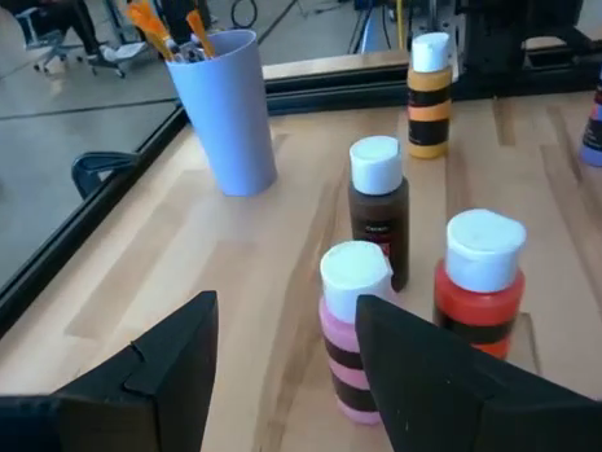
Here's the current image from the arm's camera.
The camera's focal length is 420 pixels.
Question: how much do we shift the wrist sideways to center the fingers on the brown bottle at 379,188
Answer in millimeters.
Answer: right by 58 mm

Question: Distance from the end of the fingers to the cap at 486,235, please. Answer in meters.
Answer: 0.094 m

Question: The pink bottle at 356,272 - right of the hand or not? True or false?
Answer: true

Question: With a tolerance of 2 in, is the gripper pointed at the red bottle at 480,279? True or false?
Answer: false

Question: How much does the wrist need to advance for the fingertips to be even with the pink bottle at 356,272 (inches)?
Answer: 1.8 in

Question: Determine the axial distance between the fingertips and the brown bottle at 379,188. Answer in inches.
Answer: 4.8 in

